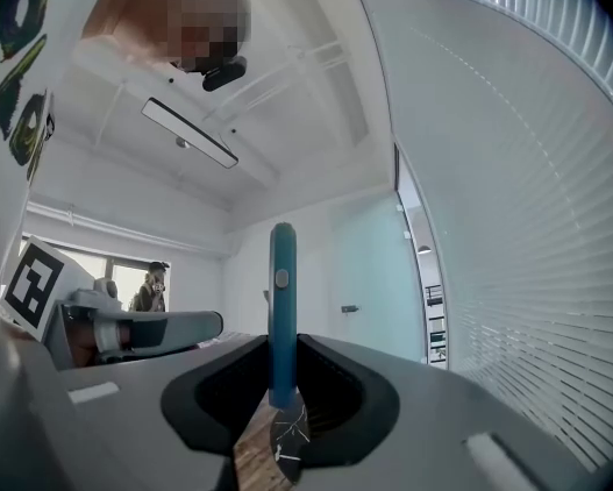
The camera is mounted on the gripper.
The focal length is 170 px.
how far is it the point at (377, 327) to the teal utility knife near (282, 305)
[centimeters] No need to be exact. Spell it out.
two hundred twenty-one centimetres
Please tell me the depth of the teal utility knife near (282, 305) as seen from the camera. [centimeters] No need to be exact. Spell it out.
nine centimetres
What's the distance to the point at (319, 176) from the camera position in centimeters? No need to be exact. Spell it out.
two hundred eighty-three centimetres
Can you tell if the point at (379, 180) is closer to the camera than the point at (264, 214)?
yes
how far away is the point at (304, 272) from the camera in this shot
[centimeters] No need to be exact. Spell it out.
two hundred forty-four centimetres
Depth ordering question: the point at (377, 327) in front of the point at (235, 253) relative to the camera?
yes
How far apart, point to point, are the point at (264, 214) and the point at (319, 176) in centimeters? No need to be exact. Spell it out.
one hundred sixteen centimetres
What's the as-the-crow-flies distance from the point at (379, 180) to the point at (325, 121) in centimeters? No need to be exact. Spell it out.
one hundred twenty-one centimetres
